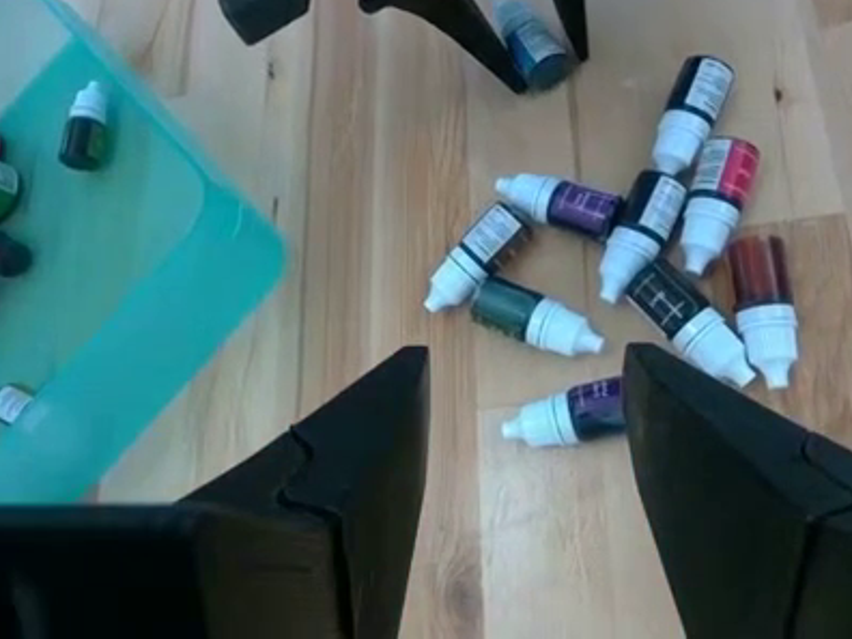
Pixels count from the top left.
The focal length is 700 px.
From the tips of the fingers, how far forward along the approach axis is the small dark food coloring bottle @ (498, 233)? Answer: ~147 millimetres
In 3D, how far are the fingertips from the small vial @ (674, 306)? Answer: ~131 millimetres
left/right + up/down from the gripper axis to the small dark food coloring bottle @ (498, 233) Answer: 1 millimetre to the right / 24 millimetres down
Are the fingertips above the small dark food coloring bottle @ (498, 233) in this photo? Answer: no
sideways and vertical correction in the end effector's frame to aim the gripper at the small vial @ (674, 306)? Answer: 57 millimetres right, 37 millimetres down
